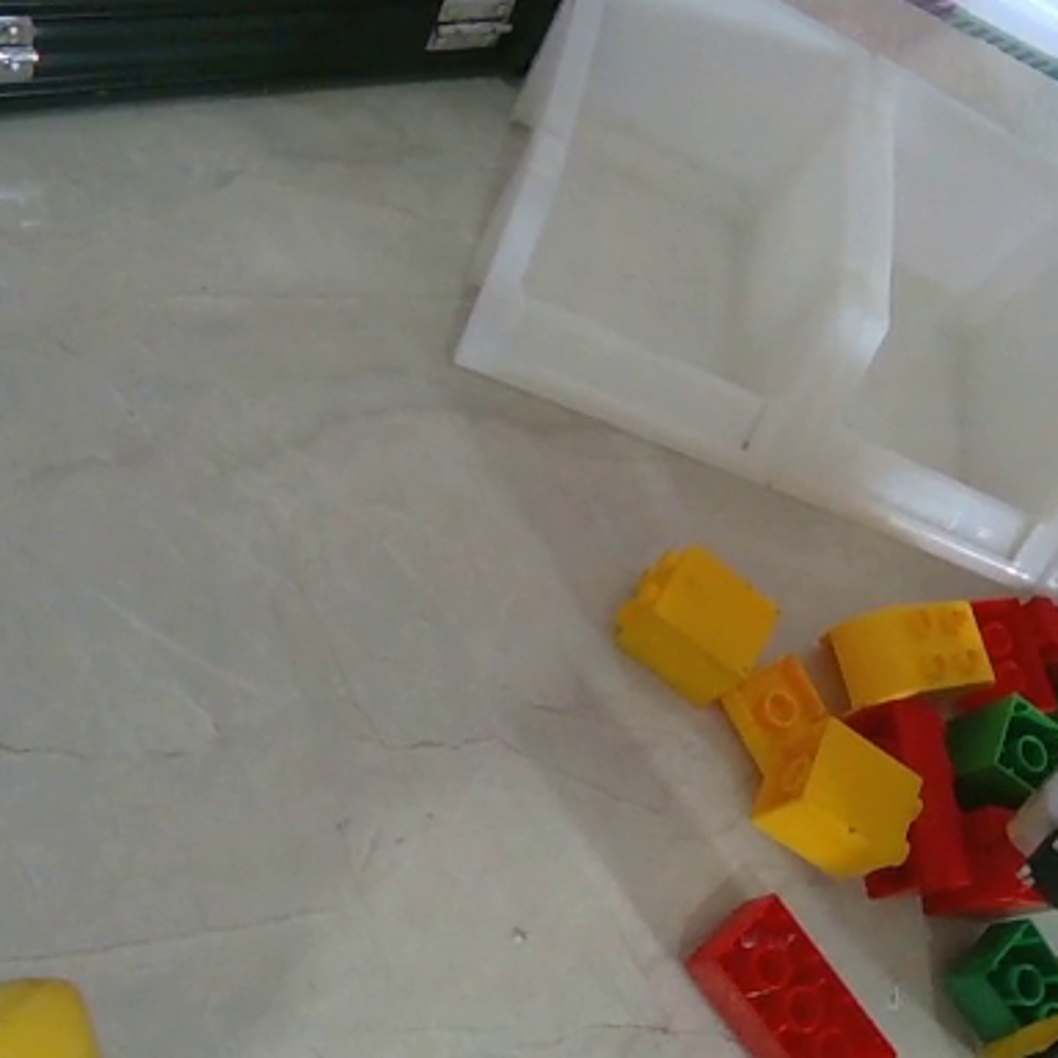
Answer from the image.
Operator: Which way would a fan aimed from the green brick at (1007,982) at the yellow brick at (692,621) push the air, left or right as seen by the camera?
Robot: left
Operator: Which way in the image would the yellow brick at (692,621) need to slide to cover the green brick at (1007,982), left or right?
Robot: right
